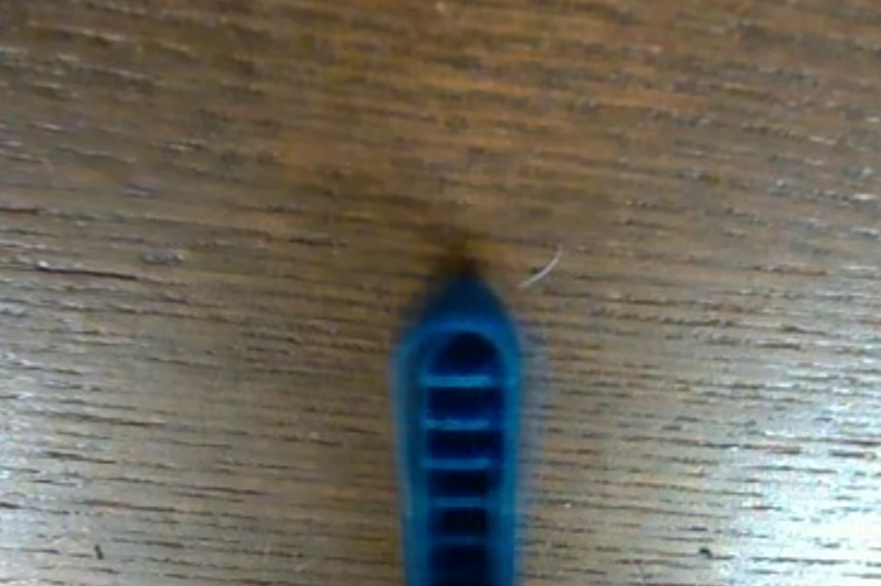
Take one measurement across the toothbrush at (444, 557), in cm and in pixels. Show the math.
True size ≈ 1.2 cm
Edge pixels: (404, 557), (514, 557)
Size in pixels = 514 - 404 = 110 px
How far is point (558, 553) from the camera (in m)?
0.09
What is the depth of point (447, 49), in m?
0.06
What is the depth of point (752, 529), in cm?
8.5
